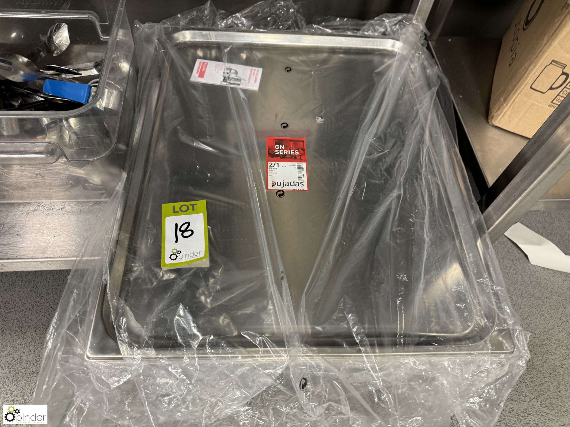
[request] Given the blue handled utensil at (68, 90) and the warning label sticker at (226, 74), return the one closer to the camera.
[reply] the blue handled utensil
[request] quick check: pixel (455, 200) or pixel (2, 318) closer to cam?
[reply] pixel (455, 200)
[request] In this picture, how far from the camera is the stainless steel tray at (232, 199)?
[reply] 866 millimeters
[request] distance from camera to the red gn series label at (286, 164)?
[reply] 907 millimeters
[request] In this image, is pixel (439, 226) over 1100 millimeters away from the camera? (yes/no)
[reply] no
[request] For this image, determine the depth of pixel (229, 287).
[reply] 799 millimeters
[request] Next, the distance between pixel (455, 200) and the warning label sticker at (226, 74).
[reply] 450 millimeters
